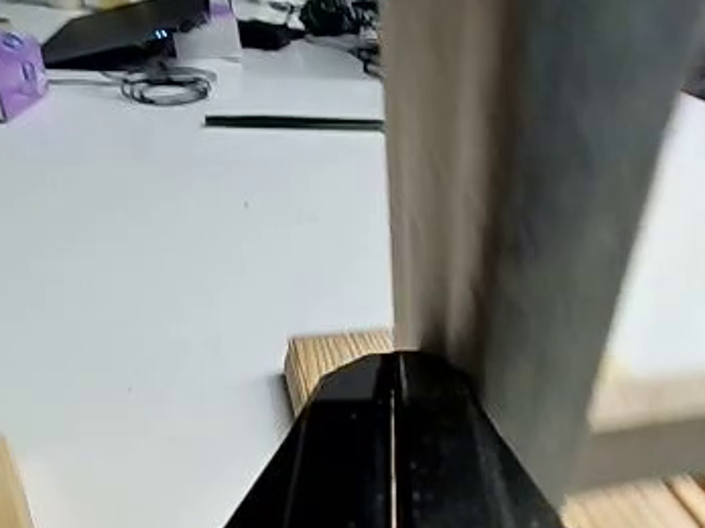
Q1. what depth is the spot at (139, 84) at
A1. 768 millimetres.

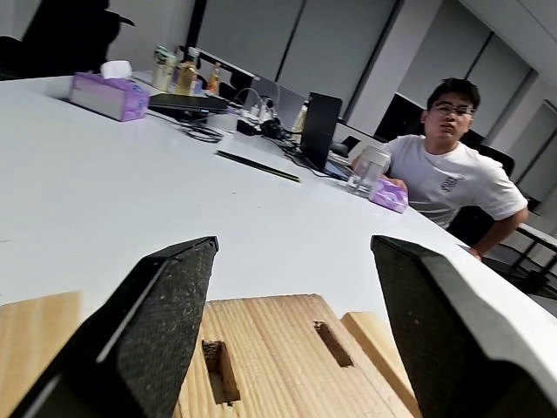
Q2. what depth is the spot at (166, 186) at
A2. 345 millimetres.

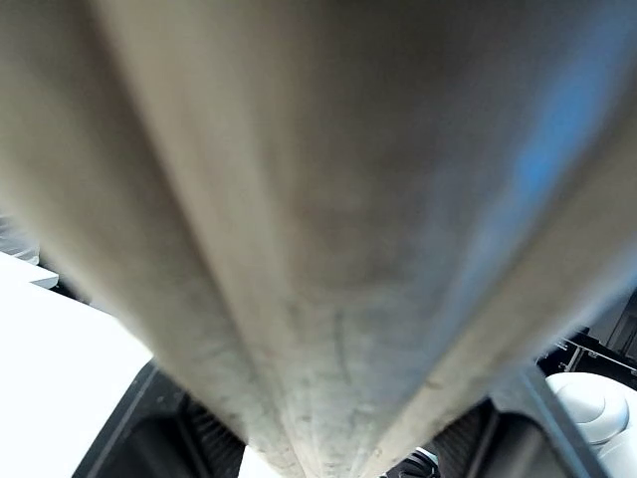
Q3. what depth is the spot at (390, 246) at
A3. 54 millimetres.

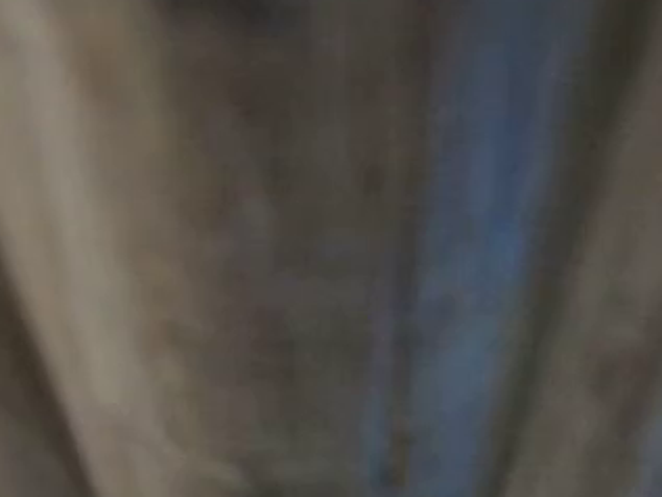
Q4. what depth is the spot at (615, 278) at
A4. 43 millimetres.

